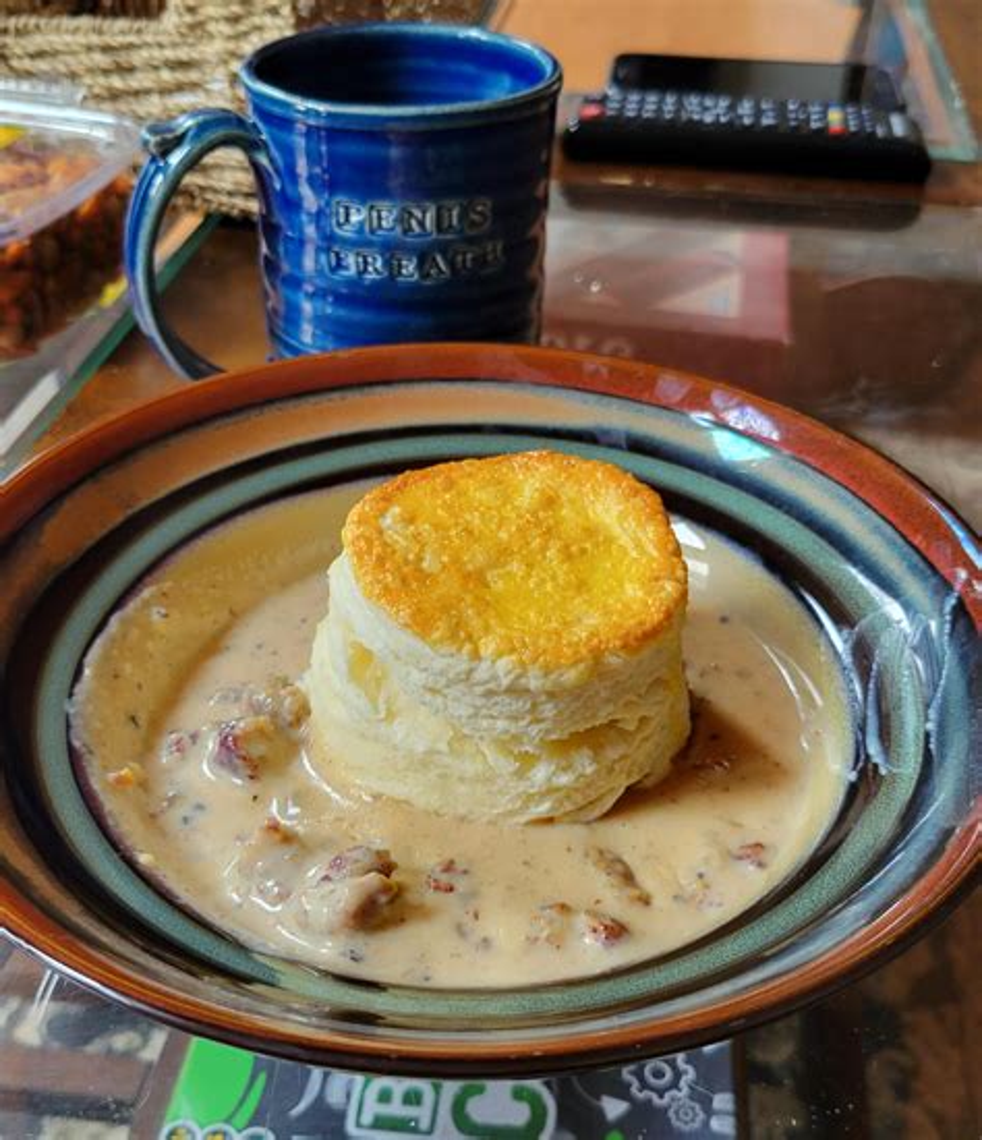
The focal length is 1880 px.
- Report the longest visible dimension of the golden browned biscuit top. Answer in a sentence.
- Measured along its longest side, the golden browned biscuit top is about 0.072m.
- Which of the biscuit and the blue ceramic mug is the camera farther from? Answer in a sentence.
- Between the biscuit and the blue ceramic mug, the one lying at greater depth is the blue ceramic mug.
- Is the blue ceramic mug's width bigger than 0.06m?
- Yes.
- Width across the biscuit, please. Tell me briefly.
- The real-world width of the biscuit is close to 0.081m.
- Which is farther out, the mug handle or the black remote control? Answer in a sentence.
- Measured from the camera, the farther of the mug handle and the black remote control is the black remote control.
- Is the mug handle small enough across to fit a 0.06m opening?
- Yes.
